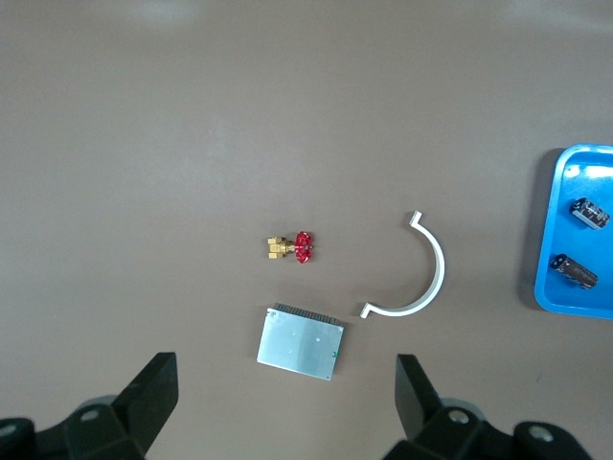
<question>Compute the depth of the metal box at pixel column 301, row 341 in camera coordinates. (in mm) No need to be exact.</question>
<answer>about 620 mm</answer>
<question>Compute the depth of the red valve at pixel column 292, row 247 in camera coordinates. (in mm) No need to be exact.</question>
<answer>about 620 mm</answer>
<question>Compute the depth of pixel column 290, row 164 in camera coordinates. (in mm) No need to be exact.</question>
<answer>about 626 mm</answer>
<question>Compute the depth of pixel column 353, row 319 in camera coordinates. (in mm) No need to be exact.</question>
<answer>about 645 mm</answer>
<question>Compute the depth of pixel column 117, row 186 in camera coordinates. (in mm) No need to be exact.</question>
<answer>about 660 mm</answer>
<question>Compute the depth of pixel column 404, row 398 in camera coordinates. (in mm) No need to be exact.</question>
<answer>about 138 mm</answer>
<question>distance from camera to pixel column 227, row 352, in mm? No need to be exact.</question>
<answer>about 674 mm</answer>
